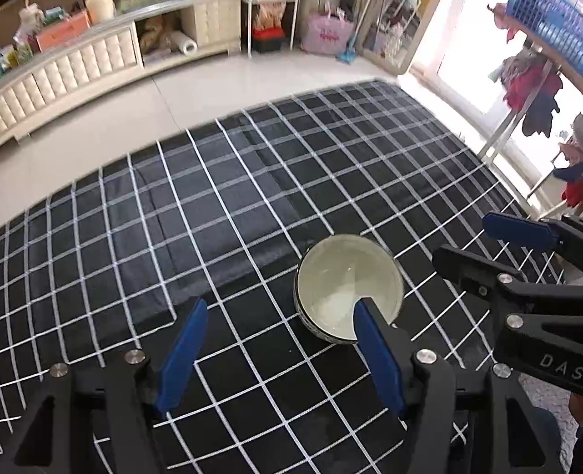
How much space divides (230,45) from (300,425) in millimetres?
1674

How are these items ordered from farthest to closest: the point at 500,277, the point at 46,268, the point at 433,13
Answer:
the point at 433,13
the point at 46,268
the point at 500,277

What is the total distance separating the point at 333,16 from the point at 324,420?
1789 millimetres

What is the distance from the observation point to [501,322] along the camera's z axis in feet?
0.25

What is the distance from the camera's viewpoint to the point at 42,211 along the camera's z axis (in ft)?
0.94

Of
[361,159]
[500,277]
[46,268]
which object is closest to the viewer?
[500,277]

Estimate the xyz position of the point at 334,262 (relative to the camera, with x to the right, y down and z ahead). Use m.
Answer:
(0.042, 0.025, 0.270)

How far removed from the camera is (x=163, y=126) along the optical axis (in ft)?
3.23

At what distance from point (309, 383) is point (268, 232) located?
0.17 m

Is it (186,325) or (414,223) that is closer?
(186,325)

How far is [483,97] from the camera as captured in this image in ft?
3.85

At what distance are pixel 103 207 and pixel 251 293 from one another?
0.23 m

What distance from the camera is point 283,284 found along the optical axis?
287 millimetres

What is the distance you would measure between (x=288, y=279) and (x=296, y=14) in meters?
1.63

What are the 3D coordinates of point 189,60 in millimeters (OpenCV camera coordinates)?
(-566, -995, 1267)

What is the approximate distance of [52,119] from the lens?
966 millimetres

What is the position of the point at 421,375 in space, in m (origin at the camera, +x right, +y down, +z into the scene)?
(0.038, 0.041, 0.068)

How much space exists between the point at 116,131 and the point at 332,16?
4.391 ft

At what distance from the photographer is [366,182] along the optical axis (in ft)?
1.21

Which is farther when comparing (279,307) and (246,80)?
(246,80)

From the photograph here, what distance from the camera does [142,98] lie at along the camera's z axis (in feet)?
3.52

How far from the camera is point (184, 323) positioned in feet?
0.31

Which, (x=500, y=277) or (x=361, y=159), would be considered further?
(x=361, y=159)
